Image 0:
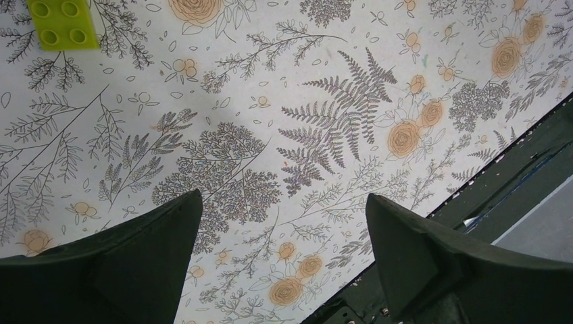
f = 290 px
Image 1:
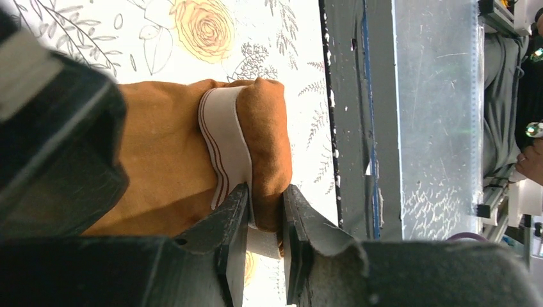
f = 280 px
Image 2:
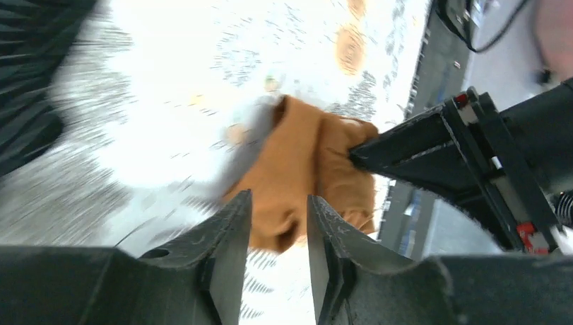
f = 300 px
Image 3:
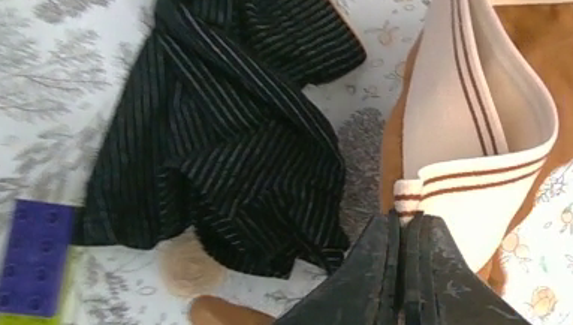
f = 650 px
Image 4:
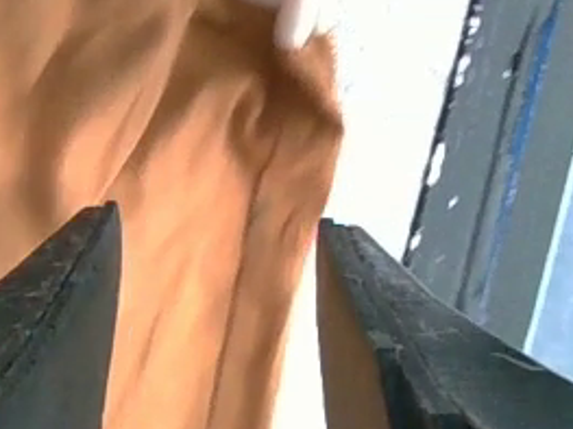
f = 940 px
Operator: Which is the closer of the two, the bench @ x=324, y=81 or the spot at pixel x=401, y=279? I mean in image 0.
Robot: spot at pixel x=401, y=279
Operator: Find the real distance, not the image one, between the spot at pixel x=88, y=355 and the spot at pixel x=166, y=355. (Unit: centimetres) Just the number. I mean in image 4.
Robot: 12.5
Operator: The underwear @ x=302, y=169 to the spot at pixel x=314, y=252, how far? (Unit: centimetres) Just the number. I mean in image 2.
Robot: 9.7
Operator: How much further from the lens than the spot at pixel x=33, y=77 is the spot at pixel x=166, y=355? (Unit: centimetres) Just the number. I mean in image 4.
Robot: 6.3
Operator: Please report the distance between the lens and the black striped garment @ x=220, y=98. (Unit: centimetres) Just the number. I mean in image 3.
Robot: 39.0
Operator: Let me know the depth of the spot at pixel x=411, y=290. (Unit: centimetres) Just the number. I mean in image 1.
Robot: 3.0
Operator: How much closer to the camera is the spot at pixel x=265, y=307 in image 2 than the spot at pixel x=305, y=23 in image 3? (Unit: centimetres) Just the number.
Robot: 17.3
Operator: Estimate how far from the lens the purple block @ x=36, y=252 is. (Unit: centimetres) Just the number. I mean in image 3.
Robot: 39.6
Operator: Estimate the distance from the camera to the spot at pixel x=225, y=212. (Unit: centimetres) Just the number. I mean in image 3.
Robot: 36.5
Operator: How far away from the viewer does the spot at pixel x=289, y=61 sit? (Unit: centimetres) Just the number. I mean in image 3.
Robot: 40.0
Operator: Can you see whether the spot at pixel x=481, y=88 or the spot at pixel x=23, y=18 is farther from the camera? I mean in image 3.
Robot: spot at pixel x=23, y=18
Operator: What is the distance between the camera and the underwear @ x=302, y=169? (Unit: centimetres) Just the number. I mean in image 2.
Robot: 21.3
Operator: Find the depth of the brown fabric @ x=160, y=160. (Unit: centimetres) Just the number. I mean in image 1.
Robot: 13.6
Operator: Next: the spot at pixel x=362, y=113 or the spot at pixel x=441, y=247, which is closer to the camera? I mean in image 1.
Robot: spot at pixel x=441, y=247
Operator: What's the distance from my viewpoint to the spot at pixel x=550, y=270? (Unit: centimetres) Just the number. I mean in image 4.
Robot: 43.0
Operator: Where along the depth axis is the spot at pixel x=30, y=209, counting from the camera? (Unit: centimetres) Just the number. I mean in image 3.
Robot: 39.9
